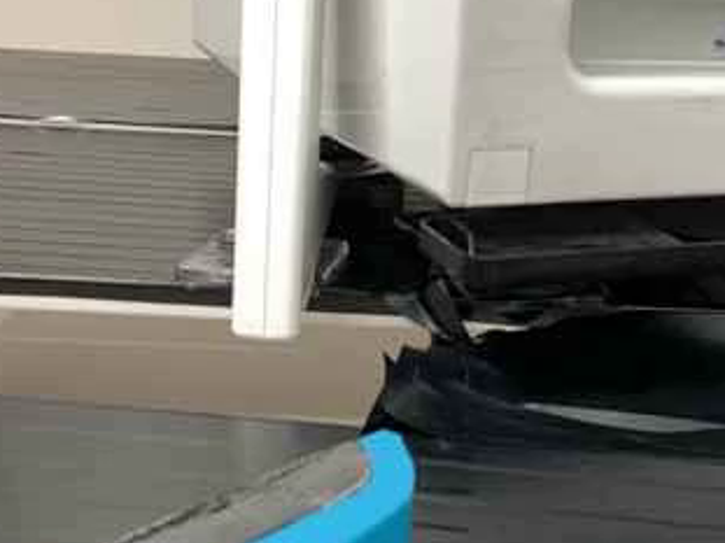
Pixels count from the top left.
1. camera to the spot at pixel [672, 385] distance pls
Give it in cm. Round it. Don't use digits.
Thirty-one centimetres
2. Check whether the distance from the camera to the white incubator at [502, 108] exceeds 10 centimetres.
Yep
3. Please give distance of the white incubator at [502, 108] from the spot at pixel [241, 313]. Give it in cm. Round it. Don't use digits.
Nine centimetres
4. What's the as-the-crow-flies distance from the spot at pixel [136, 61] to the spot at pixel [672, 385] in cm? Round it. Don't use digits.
Fifty-nine centimetres
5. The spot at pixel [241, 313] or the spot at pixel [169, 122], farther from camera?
The spot at pixel [169, 122]
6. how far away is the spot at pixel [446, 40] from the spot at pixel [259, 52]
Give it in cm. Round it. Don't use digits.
Five centimetres
